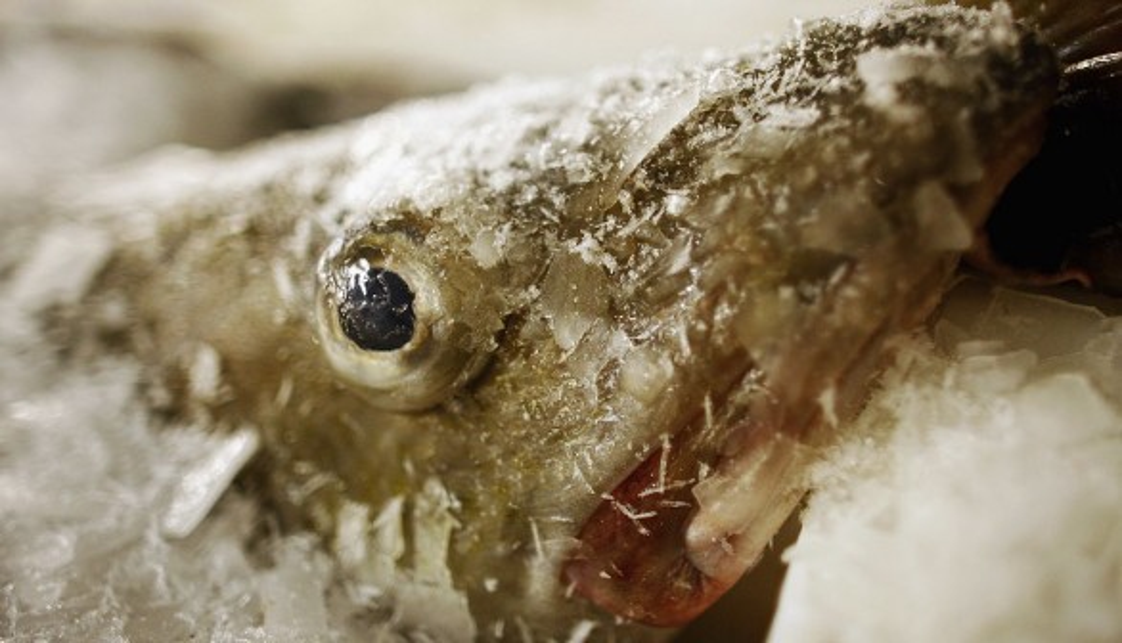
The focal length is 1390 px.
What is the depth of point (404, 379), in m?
0.129
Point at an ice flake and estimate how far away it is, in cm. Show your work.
Location: (207, 481)
Edges: (165, 534), (249, 429)
Size in pixels = √((249 − 165)² + (534 − 429)²) = 134 px
True size ≈ 1.4 cm
Distance from the camera = focal length × true size / size in pixels = 1390 × 1.4 / 134 = 14.5 cm
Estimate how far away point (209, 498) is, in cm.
14.2
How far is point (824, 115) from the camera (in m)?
0.110
